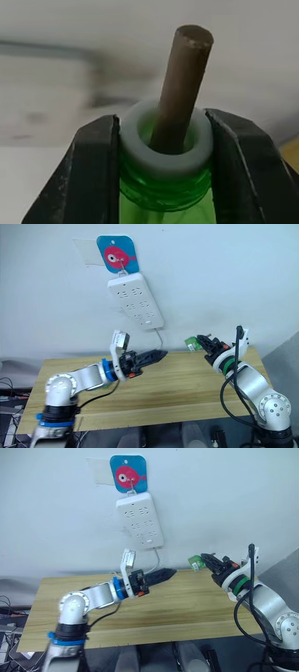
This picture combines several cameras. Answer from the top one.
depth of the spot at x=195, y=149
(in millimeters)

88 mm

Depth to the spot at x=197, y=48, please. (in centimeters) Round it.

7 cm

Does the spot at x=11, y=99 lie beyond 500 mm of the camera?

nope

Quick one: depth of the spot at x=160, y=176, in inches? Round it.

3 in

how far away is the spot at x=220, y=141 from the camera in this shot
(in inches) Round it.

3 in

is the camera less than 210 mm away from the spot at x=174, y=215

yep

